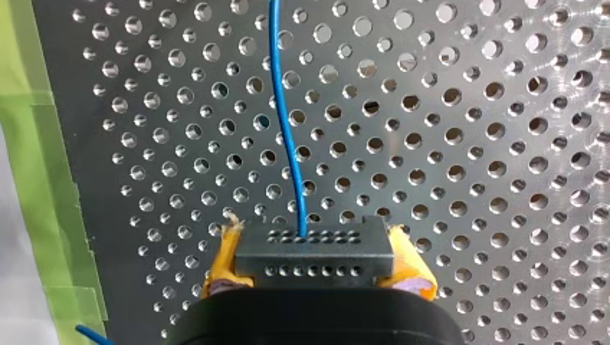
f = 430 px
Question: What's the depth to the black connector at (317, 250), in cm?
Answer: It's about 11.1 cm away.

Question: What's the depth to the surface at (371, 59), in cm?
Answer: It's about 22.0 cm away.

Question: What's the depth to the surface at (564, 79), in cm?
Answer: It's about 21.0 cm away.

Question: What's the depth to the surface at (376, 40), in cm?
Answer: It's about 21.7 cm away.

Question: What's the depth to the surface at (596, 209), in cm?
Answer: It's about 22.6 cm away.

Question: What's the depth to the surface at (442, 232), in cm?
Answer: It's about 24.2 cm away.

